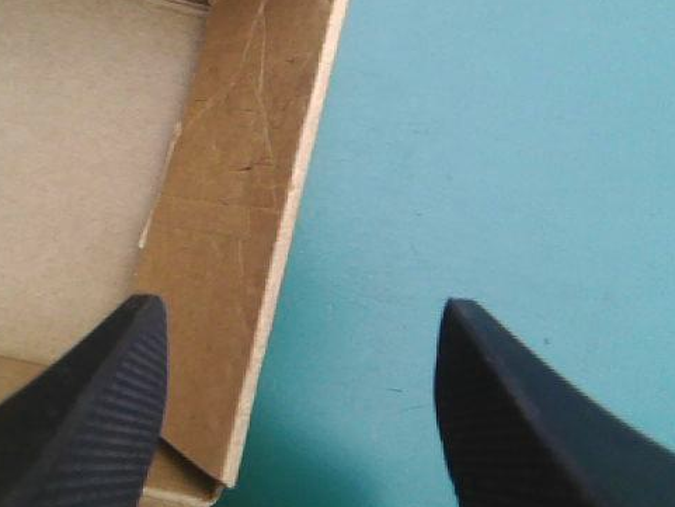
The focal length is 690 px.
### What side-to-side motion aligns the claw with the brown box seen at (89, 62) in centimeters? No need to be exact. Return JSON. Use signs: + is right.
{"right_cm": -10}

### After a 10 centimeters push forward along its pointing axis, is the end effector still shy of the brown box? Return JSON.
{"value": true}

